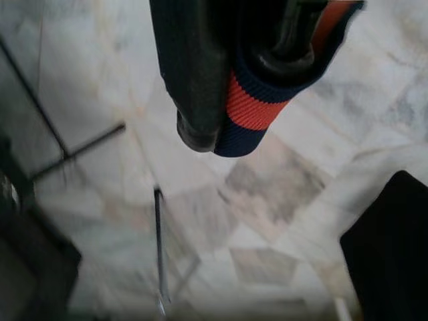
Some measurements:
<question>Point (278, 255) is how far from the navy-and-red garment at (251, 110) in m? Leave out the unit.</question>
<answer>1.096</answer>
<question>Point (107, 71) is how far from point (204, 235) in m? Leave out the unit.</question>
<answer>0.664</answer>
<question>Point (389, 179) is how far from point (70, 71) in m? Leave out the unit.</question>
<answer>1.000</answer>
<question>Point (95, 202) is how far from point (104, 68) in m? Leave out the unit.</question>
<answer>0.499</answer>
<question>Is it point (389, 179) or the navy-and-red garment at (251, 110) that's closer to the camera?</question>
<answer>navy-and-red garment at (251, 110)</answer>
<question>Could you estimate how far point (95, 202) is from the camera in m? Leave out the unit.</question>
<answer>0.986</answer>
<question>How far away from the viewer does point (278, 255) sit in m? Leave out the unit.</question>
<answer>1.063</answer>
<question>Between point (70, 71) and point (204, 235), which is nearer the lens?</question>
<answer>point (70, 71)</answer>
